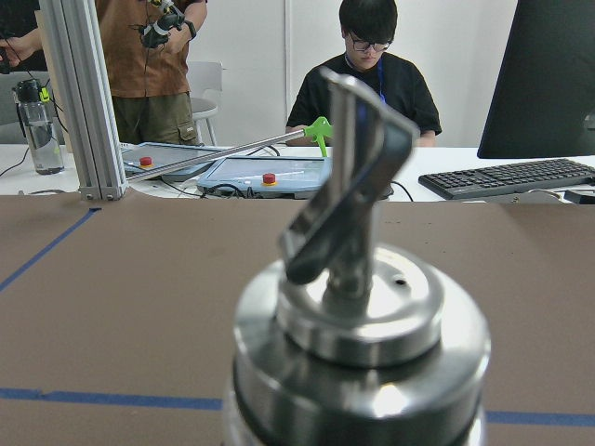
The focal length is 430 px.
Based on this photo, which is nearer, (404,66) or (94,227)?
(94,227)

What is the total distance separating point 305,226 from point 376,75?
1.540 metres

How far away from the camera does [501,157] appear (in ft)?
2.454

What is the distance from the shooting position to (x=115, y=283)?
0.465 metres

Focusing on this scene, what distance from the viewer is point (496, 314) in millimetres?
412

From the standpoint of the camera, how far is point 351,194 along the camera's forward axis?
14.0 cm

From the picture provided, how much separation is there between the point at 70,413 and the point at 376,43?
4.556ft

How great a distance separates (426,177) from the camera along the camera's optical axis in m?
1.019

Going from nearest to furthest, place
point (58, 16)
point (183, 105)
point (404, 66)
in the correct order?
1. point (58, 16)
2. point (404, 66)
3. point (183, 105)

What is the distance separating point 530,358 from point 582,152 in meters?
0.567

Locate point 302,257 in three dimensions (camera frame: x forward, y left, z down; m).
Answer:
(0.149, -0.001, 0.013)

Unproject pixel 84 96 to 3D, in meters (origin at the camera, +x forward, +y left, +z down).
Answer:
(0.599, 0.299, -0.175)

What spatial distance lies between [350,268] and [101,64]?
0.581m

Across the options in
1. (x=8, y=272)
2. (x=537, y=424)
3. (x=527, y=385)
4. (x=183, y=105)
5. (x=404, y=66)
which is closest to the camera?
(x=537, y=424)

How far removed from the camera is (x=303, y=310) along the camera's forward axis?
148mm

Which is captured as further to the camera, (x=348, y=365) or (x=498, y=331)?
(x=498, y=331)

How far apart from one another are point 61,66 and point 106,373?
17.40 inches

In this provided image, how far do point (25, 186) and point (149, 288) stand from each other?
794mm

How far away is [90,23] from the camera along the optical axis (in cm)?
56.6

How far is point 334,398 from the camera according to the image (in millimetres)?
136

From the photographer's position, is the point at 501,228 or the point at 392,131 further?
the point at 501,228

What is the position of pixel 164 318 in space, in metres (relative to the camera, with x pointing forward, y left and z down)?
(0.411, 0.128, 0.092)

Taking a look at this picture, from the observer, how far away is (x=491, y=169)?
105.6 cm
